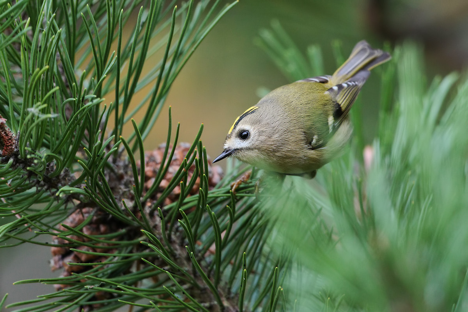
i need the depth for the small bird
29.2 cm
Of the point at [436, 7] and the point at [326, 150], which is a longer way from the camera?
The point at [436, 7]
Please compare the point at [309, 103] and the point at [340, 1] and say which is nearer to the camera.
The point at [309, 103]
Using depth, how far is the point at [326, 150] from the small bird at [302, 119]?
2.6 cm
